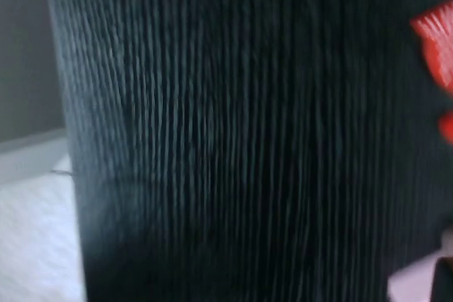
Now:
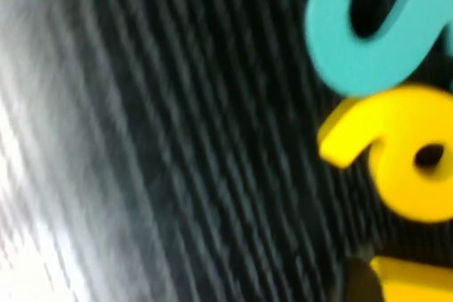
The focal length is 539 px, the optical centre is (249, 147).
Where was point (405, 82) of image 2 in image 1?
out of view
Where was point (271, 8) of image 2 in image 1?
out of view
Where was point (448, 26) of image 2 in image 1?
out of view
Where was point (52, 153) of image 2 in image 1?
out of view
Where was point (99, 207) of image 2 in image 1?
out of view
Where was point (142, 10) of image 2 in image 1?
out of view
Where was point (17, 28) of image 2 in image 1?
out of view
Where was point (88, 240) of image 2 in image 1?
out of view
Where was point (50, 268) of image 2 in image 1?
out of view
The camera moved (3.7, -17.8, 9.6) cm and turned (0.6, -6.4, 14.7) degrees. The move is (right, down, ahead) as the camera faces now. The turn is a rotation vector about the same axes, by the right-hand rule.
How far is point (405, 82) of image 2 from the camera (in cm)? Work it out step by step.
Match in image 1: out of view, so can't triangulate
Estimated depth ≈ 12.7 cm
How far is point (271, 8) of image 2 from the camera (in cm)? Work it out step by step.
Match in image 1: out of view, so can't triangulate
Estimated depth ≈ 12.3 cm
